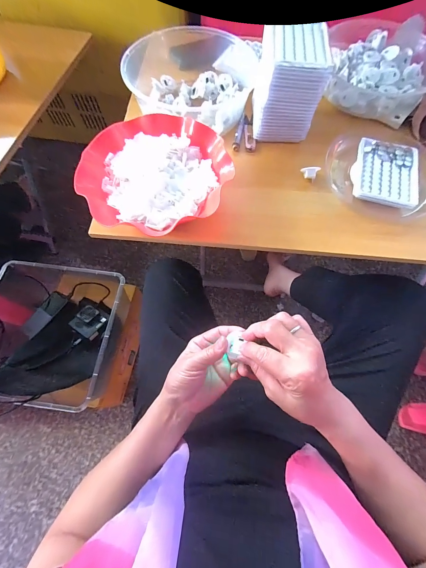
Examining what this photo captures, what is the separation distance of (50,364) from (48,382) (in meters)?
0.045

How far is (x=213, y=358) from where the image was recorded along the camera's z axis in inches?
12.45

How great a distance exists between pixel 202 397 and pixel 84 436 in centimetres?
65.5

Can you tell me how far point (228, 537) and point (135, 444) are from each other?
155 mm

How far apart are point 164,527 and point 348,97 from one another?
2.270ft

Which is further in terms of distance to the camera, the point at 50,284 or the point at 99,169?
the point at 50,284

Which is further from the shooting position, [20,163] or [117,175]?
[20,163]

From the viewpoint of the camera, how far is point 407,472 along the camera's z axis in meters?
0.278

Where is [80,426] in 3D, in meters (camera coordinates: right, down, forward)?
(-0.407, 0.436, 0.780)

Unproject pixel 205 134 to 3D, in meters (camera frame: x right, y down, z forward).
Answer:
(-0.012, -0.244, 0.415)

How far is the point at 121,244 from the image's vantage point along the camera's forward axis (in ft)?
3.262

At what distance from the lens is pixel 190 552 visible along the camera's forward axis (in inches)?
7.65

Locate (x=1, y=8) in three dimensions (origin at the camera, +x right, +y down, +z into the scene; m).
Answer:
(-0.607, -0.788, 0.729)

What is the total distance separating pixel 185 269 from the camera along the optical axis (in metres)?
0.582

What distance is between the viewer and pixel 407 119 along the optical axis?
19.48 inches

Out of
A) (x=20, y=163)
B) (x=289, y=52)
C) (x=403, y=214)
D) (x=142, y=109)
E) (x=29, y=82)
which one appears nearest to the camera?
(x=289, y=52)

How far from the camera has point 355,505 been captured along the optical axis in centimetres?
23.4

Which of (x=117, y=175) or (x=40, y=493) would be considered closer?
(x=117, y=175)

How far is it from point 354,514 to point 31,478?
0.901m

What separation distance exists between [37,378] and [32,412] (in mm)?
349

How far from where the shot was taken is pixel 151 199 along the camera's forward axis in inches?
15.15

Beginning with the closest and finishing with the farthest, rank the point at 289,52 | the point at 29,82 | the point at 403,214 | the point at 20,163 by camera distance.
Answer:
the point at 289,52 < the point at 403,214 < the point at 20,163 < the point at 29,82

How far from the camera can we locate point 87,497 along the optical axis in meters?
0.307
